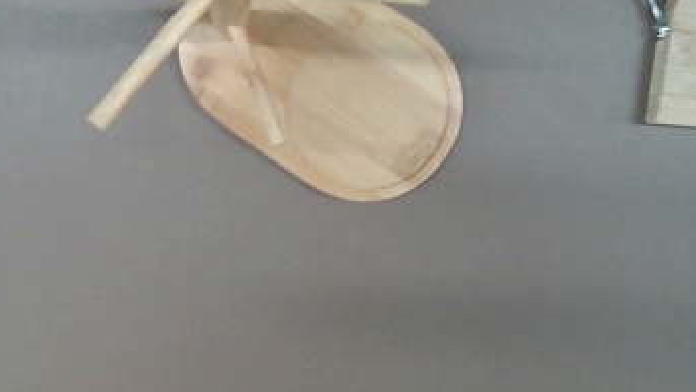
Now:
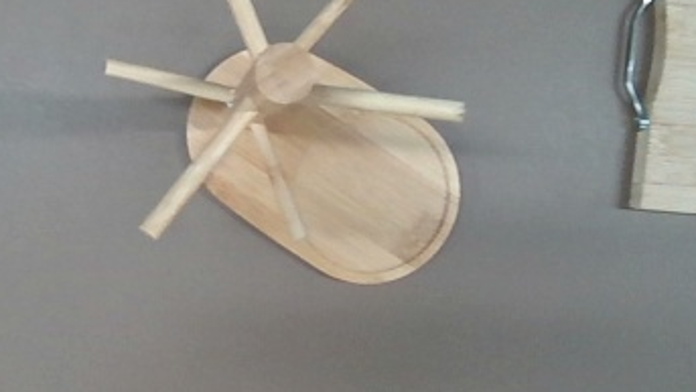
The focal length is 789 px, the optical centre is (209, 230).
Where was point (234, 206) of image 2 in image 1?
[225, 121]
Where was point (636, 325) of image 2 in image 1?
[649, 247]
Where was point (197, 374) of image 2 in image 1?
[192, 293]
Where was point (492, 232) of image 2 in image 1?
[496, 148]
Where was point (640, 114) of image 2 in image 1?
[659, 22]
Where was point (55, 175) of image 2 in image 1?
[48, 91]
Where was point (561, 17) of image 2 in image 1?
out of view
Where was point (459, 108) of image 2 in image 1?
out of view
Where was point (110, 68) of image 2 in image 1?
out of view
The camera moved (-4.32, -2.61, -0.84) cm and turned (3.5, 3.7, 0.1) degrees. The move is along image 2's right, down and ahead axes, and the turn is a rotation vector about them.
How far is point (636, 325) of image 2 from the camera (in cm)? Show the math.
Same point in image 1: (649, 247)
Lens distortion: small
Corrected for the turn = (649, 247) rotated by (-3.5, -3.7, -0.1) degrees = (586, 293)
Disparity in x = 586 − 636 = -50 px
Pixels from centre = 586 − 209 = 377 px
Depth = (focal length × move right − pixels from centre × move ahead) / disparity = (789 × (-4.32) − 377 × (-0.84)) / (-50) = (-3408.48 − (-316.68)) / (-50) = -3091.8 / (-50) = 61.8 cm
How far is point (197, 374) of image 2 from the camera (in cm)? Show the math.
Same point in image 1: (192, 293)
Lens distortion: small
Corrected for the turn = (192, 293) rotated by (-3.5, -3.7, -0.1) degrees = (141, 342)
Disparity in x = 141 − 197 = -56 px
Pixels from centre = 141 − 209 = -68 px
Depth = (focal length × move right − pixels from centre × move ahead) / disparity = (789 × (-4.32) − (-68) × (-0.84)) / (-56) = (-3408.48 − 57.12) / (-56) = -3465.6 / (-56) = 61.9 cm
